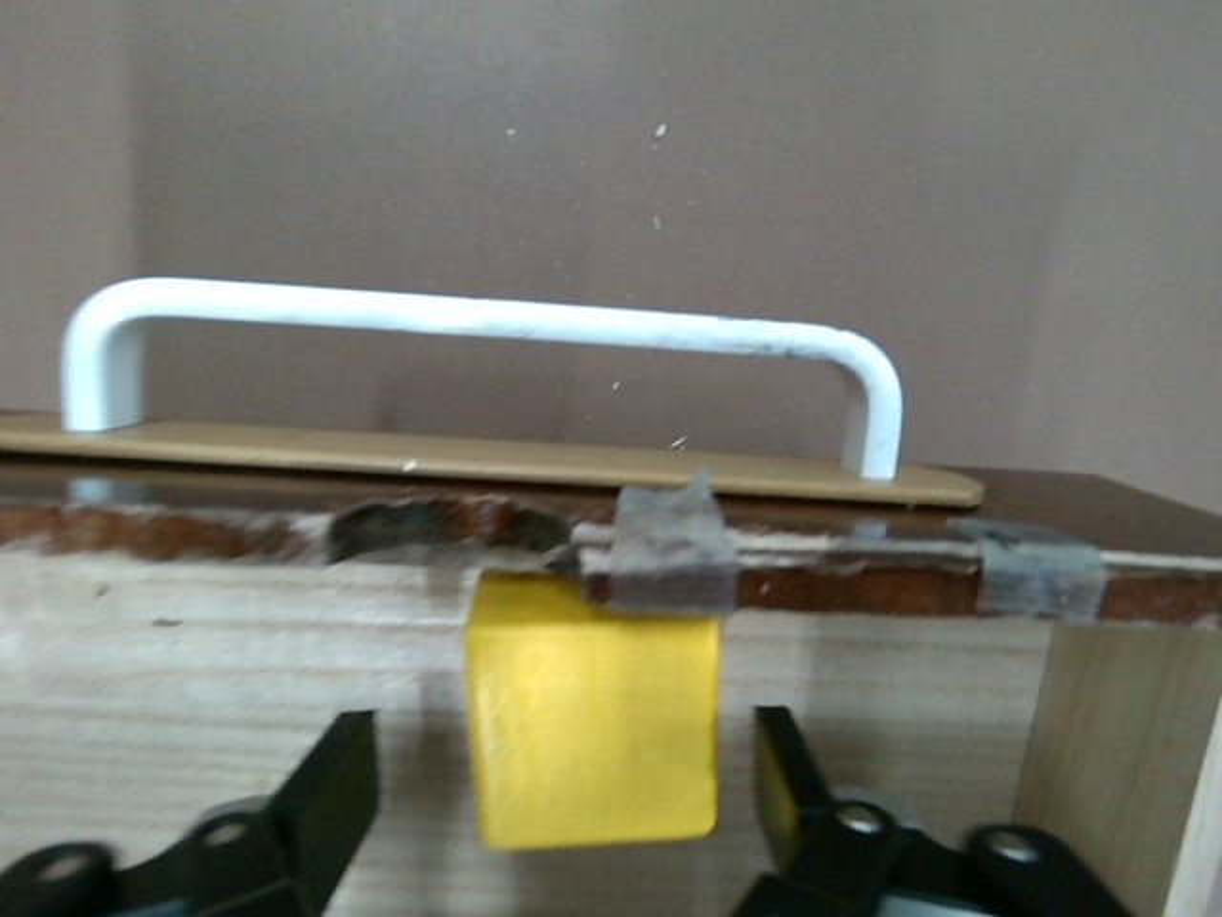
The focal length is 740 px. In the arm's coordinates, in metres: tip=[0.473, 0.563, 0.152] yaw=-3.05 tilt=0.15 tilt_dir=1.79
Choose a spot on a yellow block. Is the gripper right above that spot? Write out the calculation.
Yellow block: at (592, 711)
Where the gripper would land: (566, 730)
Gap right in the picture ≈ 0.006 m
Gap up in the picture ≈ 0.024 m
Picture right, in the arm's axes = (cos(yaw), sin(yaw)) = (cos(-3.05), sin(-3.05)) = (-0.996, -0.091)
Picture up, in the arm's axes = (-sin(yaw), cos(yaw)) = (0.091, -0.996)
Move = gap right · picture right + gap up · picture up = 0.006 · (-0.996, -0.091) + 0.024 · (0.091, -0.996) = (-0.004, -0.024) m
Target = tip + move = (0.473, 0.563) + (-0.004, -0.024) = (0.469, 0.539) m
Length of the move = √((-0.004)² + (-0.024)²) = 0.024 m
Lined up (within 0.02 m)? 0.024 ≥ 0.02, so no
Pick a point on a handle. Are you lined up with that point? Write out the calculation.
Handle: at (478, 316)
Where the gripper would land: (566, 730)
Gap right in the picture ≈ -0.015 m
Gap up in the picture ≈ 0.091 m
Picture right, in the arm's axes = (cos(yaw), sin(yaw)) = (cos(-3.05), sin(-3.05)) = (-0.996, -0.091)
Picture up, in the arm's axes = (-sin(yaw), cos(yaw)) = (0.091, -0.996)
Move = gap right · picture right + gap up · picture up = -0.015 · (-0.996, -0.091) + 0.091 · (0.091, -0.996) = (0.023, -0.089) m
Target = tip + move = (0.473, 0.563) + (0.023, -0.089) = (0.496, 0.474) m
Length of the move = √(0.023² + (-0.089)²) = 0.092 m
Lined up (within 0.02 m)? 0.092 ≥ 0.02, so no
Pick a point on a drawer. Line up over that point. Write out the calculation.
Drawer: at (230, 650)
Where the gripper would land: (566, 730)
Gap right in the picture ≈ -0.085 m
Gap up in the picture ≈ 0.008 m
Picture right, in the arm's axes = (cos(yaw), sin(yaw)) = (cos(-3.05), sin(-3.05)) = (-0.996, -0.091)
Picture up, in the arm's axes = (-sin(yaw), cos(yaw)) = (0.091, -0.996)
Move = gap right · picture right + gap up · picture up = -0.085 · (-0.996, -0.091) + 0.008 · (0.091, -0.996) = (0.085, 0.000) m
Target = tip + move = (0.473, 0.563) + (0.085, 0.000) = (0.558, 0.563) m
Length of the move = √(0.085² + 0.000²) = 0.085 m
Lined up before the move (within 0.02 m)? 0.085 ≥ 0.02, so no
